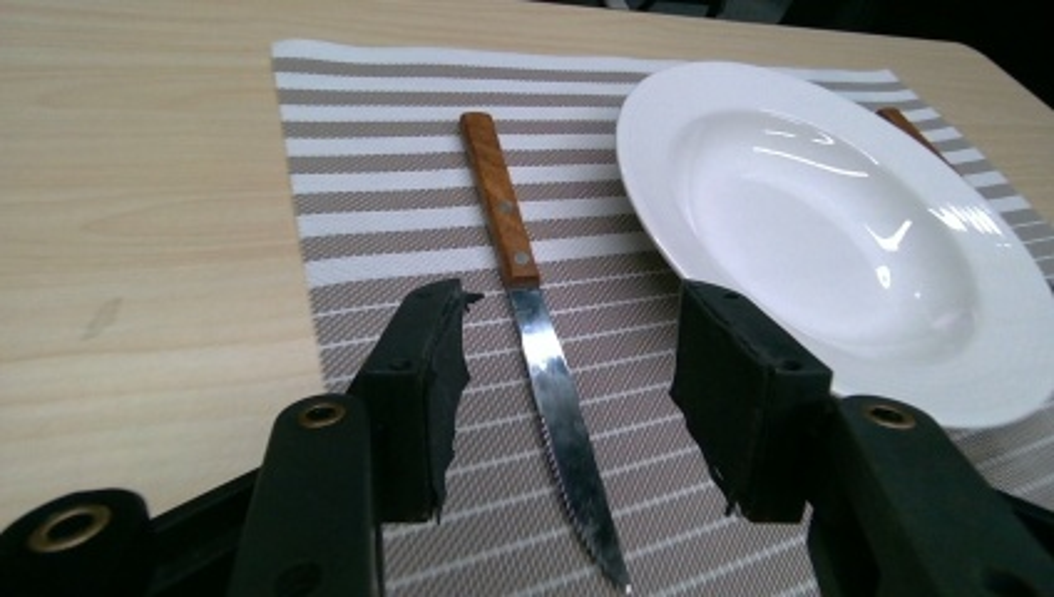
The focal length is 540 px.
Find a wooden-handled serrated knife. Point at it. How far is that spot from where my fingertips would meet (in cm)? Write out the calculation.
Where the fingertips would meet: at (572, 334), depth ≈ 11.4 cm
Wooden-handled serrated knife: at (535, 309), depth ≈ 20.7 cm
Forward = object depth - fingertip depth = 20.7 - 11.4 = 9.3 cm
Right of the fingertips ≈ -0.6 cm
Down from the fingertips ≈ -0.3 cm
Total distance = sqrt(forward^2 + right^2 + down^2) = sqrt(9.3^2 + (-0.6)^2 + (-0.3)^2) = 9.3 cm
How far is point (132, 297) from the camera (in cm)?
17.5
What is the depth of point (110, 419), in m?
0.153
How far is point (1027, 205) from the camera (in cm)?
35.6
